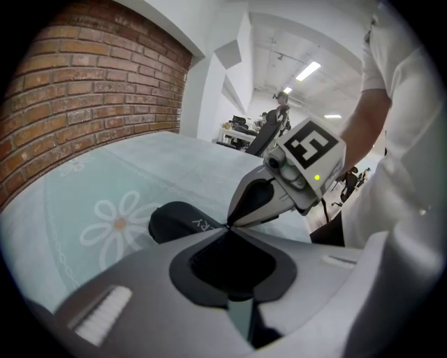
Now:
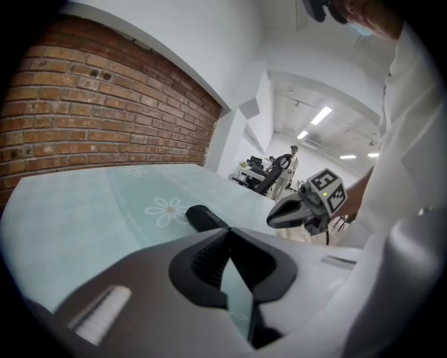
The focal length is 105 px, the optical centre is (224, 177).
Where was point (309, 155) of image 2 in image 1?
[292, 113]
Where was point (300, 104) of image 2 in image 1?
[284, 58]
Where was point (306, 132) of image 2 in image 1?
[289, 89]
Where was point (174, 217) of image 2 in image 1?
[128, 238]
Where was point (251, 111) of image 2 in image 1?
[231, 58]
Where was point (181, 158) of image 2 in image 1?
[146, 127]
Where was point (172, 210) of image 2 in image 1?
[123, 224]
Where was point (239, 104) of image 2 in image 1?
[216, 48]
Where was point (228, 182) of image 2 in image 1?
[215, 147]
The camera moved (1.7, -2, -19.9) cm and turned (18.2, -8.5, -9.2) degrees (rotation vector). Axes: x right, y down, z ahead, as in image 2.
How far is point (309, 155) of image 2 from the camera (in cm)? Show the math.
Match in image 1: (292, 113)
Lens distortion: too large to triangulate
Depth by eye: about 437.1 cm
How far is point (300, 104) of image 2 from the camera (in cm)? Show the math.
Match in image 1: (284, 58)
Lens distortion: too large to triangulate
Depth by eye: about 236.3 cm
